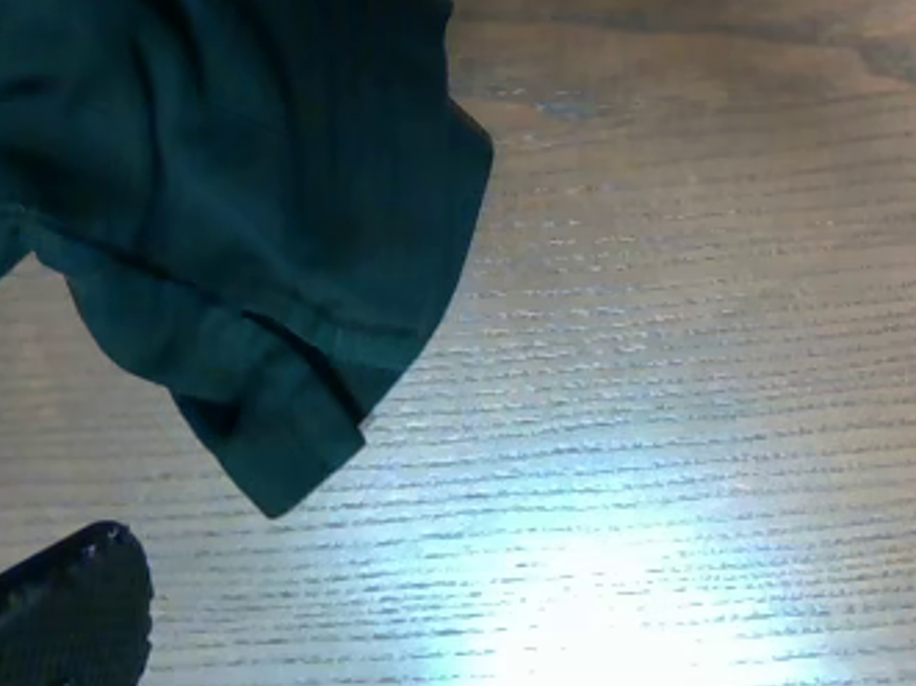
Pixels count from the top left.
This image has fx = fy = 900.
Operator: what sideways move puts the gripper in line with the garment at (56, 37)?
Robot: left 10 cm
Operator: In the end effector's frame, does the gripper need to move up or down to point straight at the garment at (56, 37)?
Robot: up
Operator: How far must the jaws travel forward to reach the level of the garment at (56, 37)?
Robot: about 11 cm
